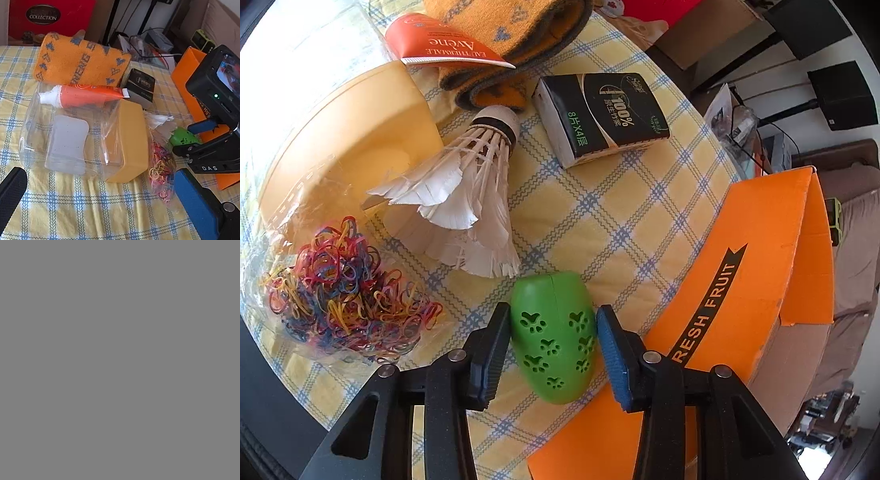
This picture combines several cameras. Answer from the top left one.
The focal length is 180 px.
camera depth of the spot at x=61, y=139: 0.209 m
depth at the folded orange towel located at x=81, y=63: 0.237 m
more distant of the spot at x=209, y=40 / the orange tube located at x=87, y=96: the spot at x=209, y=40
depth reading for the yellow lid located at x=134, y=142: 0.174 m
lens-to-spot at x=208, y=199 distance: 0.075 m
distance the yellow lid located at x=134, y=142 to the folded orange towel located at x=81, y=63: 0.139 m
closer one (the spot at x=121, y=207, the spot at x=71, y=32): the spot at x=121, y=207
